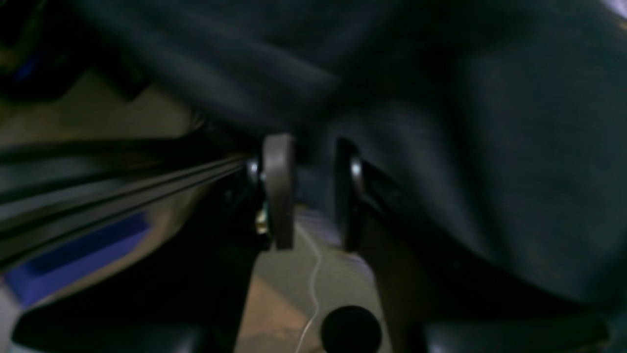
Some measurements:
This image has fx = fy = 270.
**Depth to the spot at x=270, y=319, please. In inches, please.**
34.1 in

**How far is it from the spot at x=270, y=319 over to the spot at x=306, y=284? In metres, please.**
0.178 m

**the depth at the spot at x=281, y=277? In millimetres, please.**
844 mm

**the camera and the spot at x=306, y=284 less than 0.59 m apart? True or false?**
false

